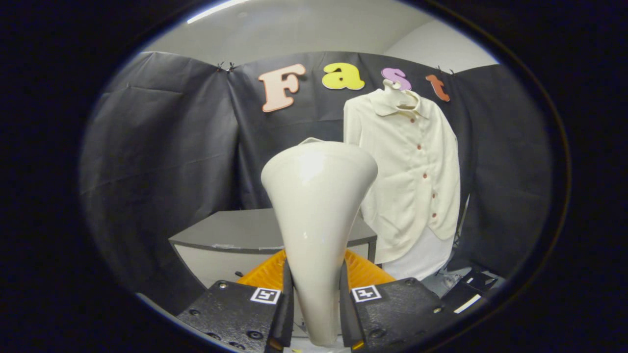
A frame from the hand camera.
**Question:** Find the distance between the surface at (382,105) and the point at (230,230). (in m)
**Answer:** 0.59 m

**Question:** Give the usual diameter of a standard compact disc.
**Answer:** About 12 centimetres

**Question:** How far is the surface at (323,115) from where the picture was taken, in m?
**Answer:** 0.71 m

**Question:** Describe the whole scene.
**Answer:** A gripper holds a glossy white object with a wide, flared top in front of a grey-topped cabinet. A cream button-up shirt hangs to the right against a black fabric backdrop, with colourful letters spelling "Fast" above.

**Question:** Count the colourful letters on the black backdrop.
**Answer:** There are four letters.

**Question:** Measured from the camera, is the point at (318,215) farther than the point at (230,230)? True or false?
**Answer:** false

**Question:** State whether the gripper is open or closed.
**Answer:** Closed around an object

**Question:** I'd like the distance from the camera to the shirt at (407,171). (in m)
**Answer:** 0.41 m

